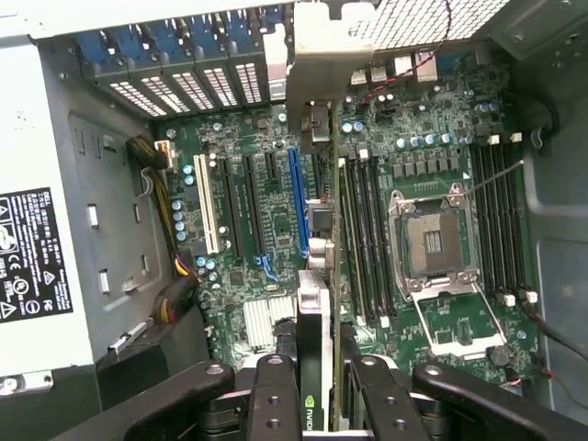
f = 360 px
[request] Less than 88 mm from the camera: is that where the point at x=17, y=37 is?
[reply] No.
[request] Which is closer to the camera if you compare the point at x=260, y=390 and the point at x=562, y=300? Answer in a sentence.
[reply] From the camera's viewpoint, the closer of the point at x=260, y=390 and the point at x=562, y=300 is the point at x=260, y=390.
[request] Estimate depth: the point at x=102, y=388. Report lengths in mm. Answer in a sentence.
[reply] From the viewpoint of this photo, the point at x=102, y=388 is 186 mm away.
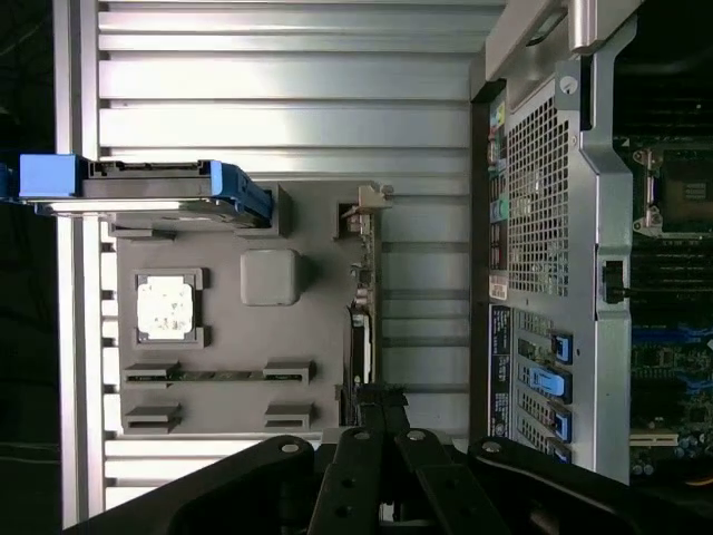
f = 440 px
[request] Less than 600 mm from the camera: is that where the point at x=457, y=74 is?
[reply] Yes.
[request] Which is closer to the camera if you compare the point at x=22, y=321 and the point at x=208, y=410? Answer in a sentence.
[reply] From the camera's viewpoint, the closer of the point at x=22, y=321 and the point at x=208, y=410 is the point at x=208, y=410.
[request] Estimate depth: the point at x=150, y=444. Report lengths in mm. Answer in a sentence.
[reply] From the viewpoint of this photo, the point at x=150, y=444 is 374 mm away.
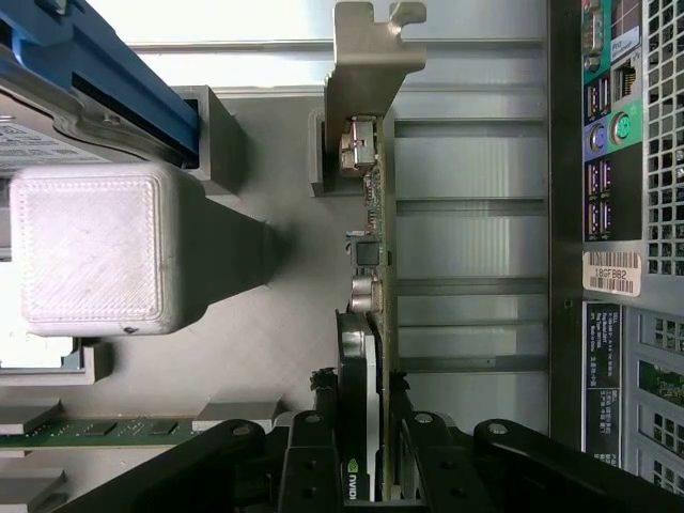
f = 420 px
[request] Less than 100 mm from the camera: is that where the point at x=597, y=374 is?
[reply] No.
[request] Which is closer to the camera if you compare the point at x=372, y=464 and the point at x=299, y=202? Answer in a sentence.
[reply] From the camera's viewpoint, the closer of the point at x=372, y=464 and the point at x=299, y=202 is the point at x=372, y=464.
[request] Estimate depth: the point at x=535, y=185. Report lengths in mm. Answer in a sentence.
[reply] From the viewpoint of this photo, the point at x=535, y=185 is 211 mm away.
